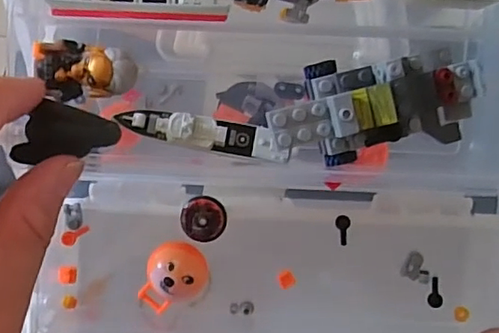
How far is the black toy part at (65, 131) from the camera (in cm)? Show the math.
Opposite edges: (25, 131), (121, 131)
Actual span ≈ 3.9 cm
Span in pixels = 121 − 25 = 96 px
Focal length ≈ 550 px
Depth = focal length × actual span / span in pixels = 550 × 3.9 / 96 = 22.3 cm
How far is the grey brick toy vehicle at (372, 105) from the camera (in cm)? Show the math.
Opposite edges: (268, 127), (480, 87)
Actual span ≈ 8.6 cm
Span in pixels = √((480 − 268)² + (127 − 87)²) = 216 px
Depth = focal length × actual span / span in pixels = 550 × 8.6 / 216 = 21.9 cm
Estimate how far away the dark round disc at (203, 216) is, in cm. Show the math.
Opposite edges: (179, 219), (227, 219)
Actual span ≈ 2.4 cm
Span in pixels = 227 − 179 = 48 px
Depth = focal length × actual span / span in pixels = 550 × 2.4 / 48 = 27.5 cm
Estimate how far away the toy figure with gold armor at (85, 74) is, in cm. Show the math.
Opposite edges: (34, 75), (137, 67)
Actual span ≈ 4.3 cm
Span in pixels = √((137 − 34)² + (75 − 67)²) = 103 px
Depth = focal length × actual span / span in pixels = 550 × 4.3 / 103 = 23.0 cm
